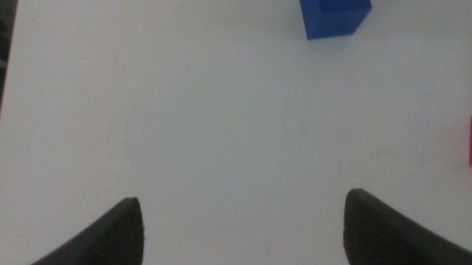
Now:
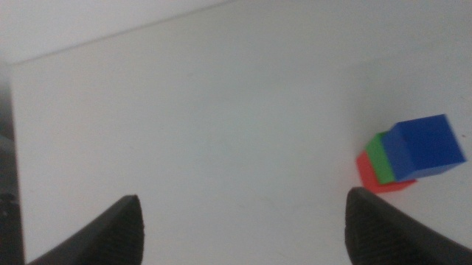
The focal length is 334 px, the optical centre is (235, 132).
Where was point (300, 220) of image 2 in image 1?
[381, 164]
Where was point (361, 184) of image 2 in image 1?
[471, 145]
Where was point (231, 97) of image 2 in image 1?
out of view
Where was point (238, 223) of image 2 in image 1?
[300, 143]
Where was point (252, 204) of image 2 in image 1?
[324, 126]
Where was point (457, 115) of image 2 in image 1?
out of view
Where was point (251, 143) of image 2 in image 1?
[343, 50]
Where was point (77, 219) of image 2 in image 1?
[92, 72]
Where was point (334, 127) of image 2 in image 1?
[457, 65]
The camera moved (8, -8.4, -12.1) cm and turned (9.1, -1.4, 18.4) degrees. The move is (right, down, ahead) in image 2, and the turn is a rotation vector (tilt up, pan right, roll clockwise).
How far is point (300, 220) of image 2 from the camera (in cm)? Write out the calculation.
In image 1: (381, 164)
Lens distortion: small
Without the rotation = (381, 164) rotated by (-9.1, 1.4, -18.4) degrees = (405, 167)
Parallax in x = 405 - 300 = 105 px
Pixels from centre = 405 - 235 = 170 px
Depth = (focal length · move right - pixels from centre · move ahead) / parallax = (334 · 8 - 170 · (-12.1)) / 105 = (2672 - (-2057)) / 105 = 4729 / 105 = 45.0 cm
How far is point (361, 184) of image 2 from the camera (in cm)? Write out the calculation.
In image 1: (471, 145)
Lens distortion: small
Without the rotation = (471, 145) rotated by (-9.1, 1.4, -18.4) degrees = (484, 120)
Parallax in x = 484 - 361 = 123 px
Pixels from centre = 484 - 235 = 249 px
Depth = (focal length · move right - pixels from centre · move ahead) / parallax = (334 · 8 - 249 · (-12.1)) / 123 = (2672 - (-3012.9)) / 123 = 5684.9 / 123 = 46.2 cm
